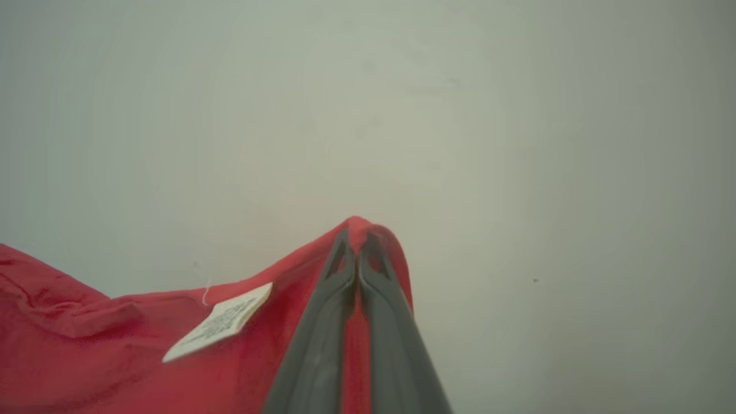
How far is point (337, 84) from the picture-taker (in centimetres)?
41.7

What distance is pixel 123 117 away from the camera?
1.530ft

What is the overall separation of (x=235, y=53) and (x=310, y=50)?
12.1 centimetres

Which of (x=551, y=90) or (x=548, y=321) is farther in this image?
(x=548, y=321)

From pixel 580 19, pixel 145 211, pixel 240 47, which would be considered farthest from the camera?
pixel 145 211

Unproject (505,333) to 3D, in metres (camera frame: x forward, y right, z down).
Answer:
(0.472, 0.230, 0.179)

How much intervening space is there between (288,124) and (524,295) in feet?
1.527

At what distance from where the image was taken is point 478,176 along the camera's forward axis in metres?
0.405

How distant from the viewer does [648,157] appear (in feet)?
1.176

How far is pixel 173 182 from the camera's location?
0.478 meters

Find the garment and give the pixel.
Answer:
(114,345)

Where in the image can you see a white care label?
(221, 322)

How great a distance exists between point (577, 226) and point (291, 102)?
46.5 centimetres

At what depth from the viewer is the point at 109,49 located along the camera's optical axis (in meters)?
0.441

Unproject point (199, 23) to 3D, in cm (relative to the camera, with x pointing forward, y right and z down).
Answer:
(42.3, -26.8, -32.2)

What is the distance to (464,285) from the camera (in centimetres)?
46.0

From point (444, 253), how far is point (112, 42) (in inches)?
25.59

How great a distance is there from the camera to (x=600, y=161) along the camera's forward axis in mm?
373

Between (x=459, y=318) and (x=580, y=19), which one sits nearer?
(x=580, y=19)
